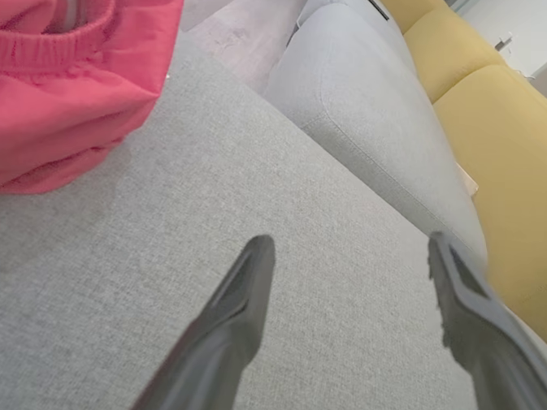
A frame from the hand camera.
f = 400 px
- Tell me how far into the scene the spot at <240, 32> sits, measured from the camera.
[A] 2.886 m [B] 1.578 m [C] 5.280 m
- [B] 1.578 m
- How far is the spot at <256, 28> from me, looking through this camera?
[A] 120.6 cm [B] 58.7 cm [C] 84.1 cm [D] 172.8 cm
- [D] 172.8 cm
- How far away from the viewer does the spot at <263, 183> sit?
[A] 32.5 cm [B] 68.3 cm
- [A] 32.5 cm
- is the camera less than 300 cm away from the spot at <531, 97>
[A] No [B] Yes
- [B] Yes
